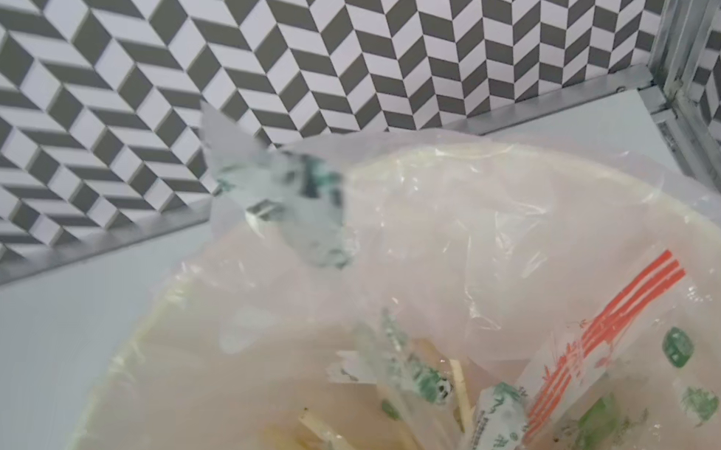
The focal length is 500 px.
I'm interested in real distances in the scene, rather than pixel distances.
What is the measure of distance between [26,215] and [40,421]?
15.1 cm

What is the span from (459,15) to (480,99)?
83 mm

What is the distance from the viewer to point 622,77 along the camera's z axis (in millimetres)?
408

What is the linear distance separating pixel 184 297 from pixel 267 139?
282mm

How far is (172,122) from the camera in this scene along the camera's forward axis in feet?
1.299

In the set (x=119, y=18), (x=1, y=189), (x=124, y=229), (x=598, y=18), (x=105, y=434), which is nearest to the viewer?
(x=105, y=434)

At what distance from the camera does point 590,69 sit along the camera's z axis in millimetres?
400

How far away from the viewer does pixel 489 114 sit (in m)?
0.428

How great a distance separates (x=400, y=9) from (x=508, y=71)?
10.7cm

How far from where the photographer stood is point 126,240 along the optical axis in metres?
0.496

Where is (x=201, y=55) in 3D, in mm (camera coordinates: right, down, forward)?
(-95, -100, 353)

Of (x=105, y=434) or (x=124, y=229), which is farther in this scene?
(x=124, y=229)

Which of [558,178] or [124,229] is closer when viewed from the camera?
[558,178]

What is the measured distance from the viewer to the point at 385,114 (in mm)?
411

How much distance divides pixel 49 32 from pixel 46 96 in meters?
0.049

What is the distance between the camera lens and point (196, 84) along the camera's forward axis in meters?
0.371

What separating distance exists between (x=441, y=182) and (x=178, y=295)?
0.082 meters

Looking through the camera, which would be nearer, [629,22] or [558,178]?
[558,178]

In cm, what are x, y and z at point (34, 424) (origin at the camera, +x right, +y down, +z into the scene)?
(-24.7, 14.8, 44.4)

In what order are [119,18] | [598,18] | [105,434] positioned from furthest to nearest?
[598,18]
[119,18]
[105,434]

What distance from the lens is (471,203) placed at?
158 millimetres

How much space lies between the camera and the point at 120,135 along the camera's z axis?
0.400m

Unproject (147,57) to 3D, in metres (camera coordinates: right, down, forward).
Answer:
(-0.126, -0.095, 0.351)
